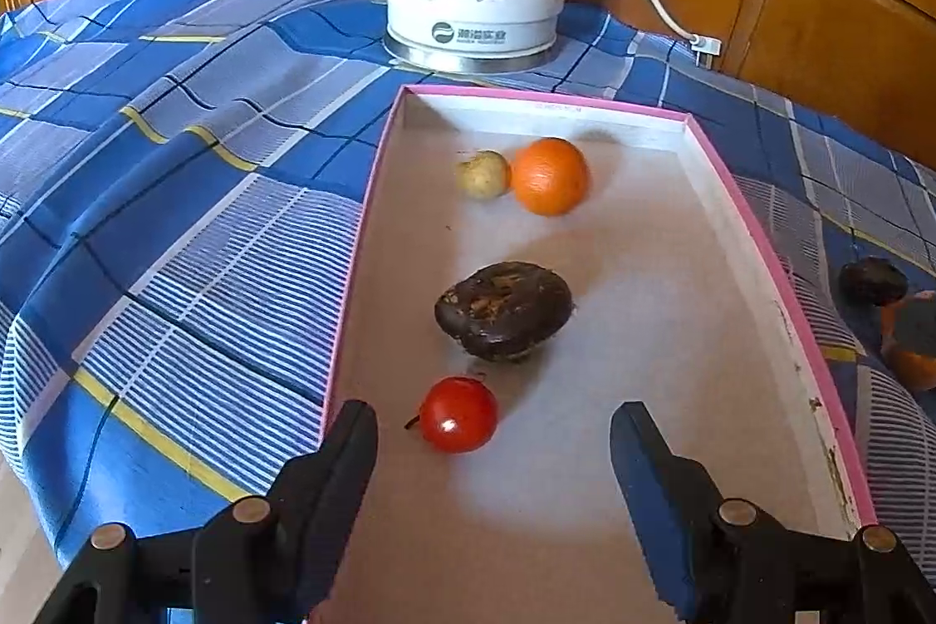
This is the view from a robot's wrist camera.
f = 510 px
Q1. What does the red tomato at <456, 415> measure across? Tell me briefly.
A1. About 2.6 cm across.

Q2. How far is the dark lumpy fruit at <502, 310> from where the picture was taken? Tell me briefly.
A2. It's 17.8 cm away.

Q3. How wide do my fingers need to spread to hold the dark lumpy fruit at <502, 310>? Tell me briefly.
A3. It's about 4.4 cm across.

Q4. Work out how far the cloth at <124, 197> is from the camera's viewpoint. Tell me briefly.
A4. Roughly 22.0 cm from the viewpoint.

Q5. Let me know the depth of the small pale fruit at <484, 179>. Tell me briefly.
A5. Somewhere near 25.2 cm.

